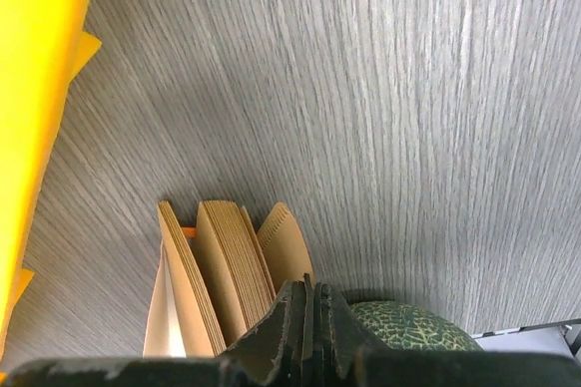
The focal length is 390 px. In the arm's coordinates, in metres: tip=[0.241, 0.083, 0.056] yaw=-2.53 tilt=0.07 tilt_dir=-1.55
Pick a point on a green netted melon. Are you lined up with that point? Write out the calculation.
Green netted melon: at (404, 326)
Where the gripper would land: (310, 254)
Offset right in the image ≈ 0.045 m
Offset up in the image ≈ -0.042 m
Image right, in the arm's axes = (cos(yaw), sin(yaw)) = (cos(-2.53), sin(-2.53)) = (-0.819, -0.574)
Image up, in the arm's axes = (-sin(yaw), cos(yaw)) = (0.574, -0.819)
Move = offset right × image right + offset up × image up = 0.045 × (-0.819, -0.574) + (-0.042) × (0.574, -0.819) = (-0.061, 0.009) m
Target = tip + move = (0.241, 0.083) + (-0.061, 0.009) = (0.180, 0.092) m
Length of the move = √((-0.061)² + 0.009²) = 0.062 m
Lined up (within 0.02 m)? 0.062 ≥ 0.02, so no
